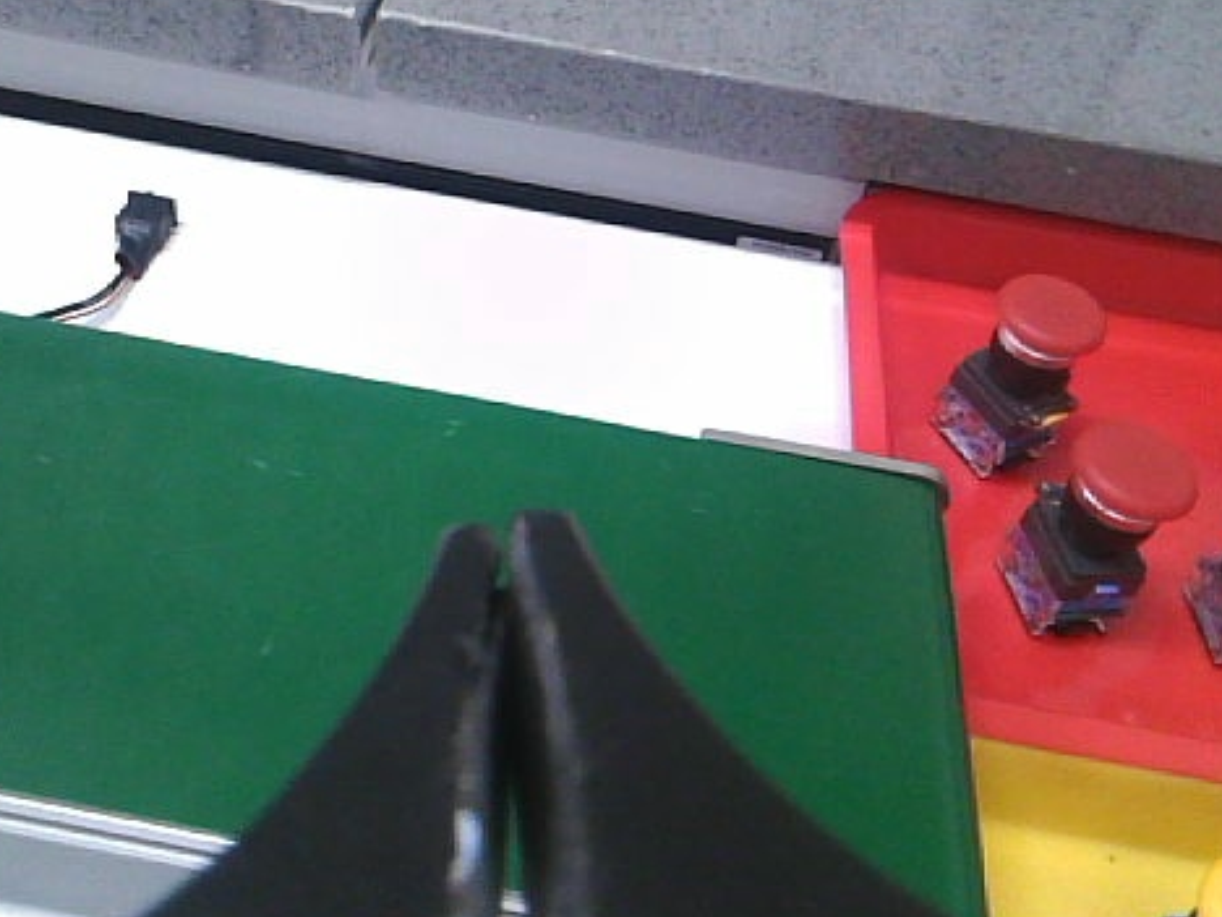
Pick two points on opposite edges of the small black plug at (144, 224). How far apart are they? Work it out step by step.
Actual size ≈ 3.4 cm
Edge pixels: (122, 264), (159, 198)
Size in the image = sqrt((159 - 122)^2 + (264 - 198)^2) = 76 px
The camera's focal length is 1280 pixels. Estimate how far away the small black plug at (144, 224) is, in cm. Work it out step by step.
Distance from the camera = focal length * actual size / size in the image = 1280 * 3.4 / 76 = 57.3 cm
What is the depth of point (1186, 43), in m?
0.565
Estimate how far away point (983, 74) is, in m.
0.532
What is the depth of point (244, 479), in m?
0.382
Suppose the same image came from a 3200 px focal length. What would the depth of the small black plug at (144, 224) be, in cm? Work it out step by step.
Distance from the camera = focal length * actual size / size in the image = 3200 * 3.4 / 76 = 143.2 cm
